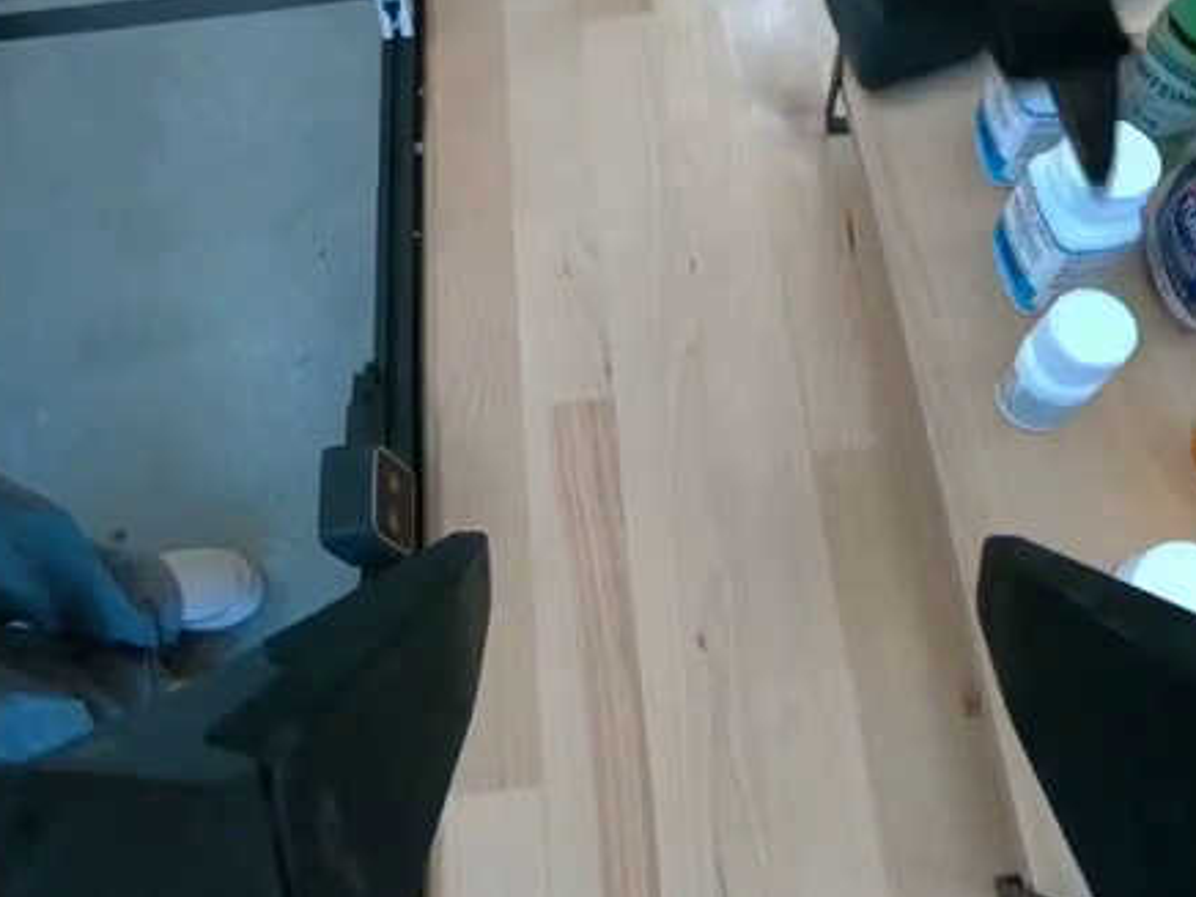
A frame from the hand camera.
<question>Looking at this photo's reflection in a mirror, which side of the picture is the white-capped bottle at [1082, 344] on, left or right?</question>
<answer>Left</answer>
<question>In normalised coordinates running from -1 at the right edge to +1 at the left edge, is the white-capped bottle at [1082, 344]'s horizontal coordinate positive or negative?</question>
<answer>Negative</answer>
